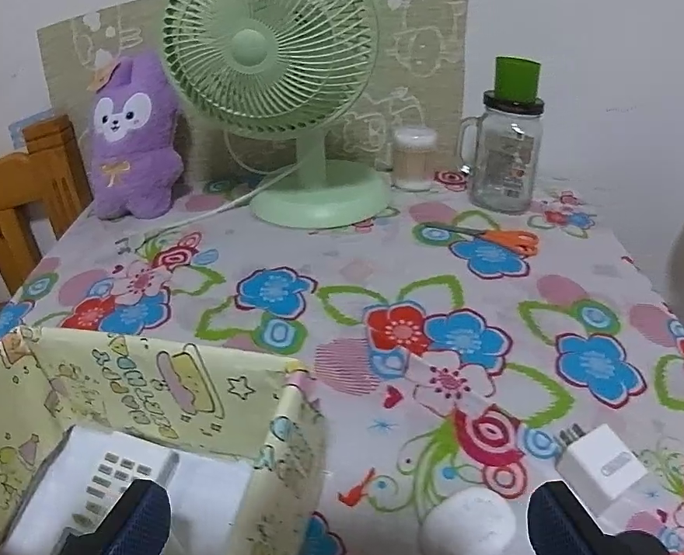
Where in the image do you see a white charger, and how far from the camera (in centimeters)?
(597, 464), 23.8 centimeters

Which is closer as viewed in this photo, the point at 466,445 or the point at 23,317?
the point at 466,445

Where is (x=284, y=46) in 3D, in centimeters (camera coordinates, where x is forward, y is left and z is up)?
(38.3, 5.0, 20.4)

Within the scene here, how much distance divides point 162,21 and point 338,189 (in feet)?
0.92

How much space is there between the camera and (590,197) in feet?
2.27

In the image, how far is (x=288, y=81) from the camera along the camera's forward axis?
406 mm

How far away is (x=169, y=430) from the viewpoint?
0.846 ft

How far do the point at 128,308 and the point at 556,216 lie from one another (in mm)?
500

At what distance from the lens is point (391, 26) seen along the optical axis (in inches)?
22.35

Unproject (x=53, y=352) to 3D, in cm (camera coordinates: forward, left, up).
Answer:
(24.9, 17.4, -3.9)

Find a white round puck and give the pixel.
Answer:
(465, 530)

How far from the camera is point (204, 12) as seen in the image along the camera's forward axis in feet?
1.25

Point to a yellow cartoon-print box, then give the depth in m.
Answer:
(290,468), 0.190 m

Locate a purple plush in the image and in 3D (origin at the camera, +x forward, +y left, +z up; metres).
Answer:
[134, 133], at (0.542, 0.255, 0.189)

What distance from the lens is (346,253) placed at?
1.589ft

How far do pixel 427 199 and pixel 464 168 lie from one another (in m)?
0.13

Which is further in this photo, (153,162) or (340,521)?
(153,162)

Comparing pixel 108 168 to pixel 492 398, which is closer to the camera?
pixel 492 398

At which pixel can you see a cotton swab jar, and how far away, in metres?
(414,156), 0.589 metres

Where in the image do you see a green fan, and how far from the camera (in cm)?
(274, 55), 38.8 cm

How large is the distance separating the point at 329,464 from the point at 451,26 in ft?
1.83

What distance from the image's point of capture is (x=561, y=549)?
8.2 centimetres

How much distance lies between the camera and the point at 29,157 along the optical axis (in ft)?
1.96
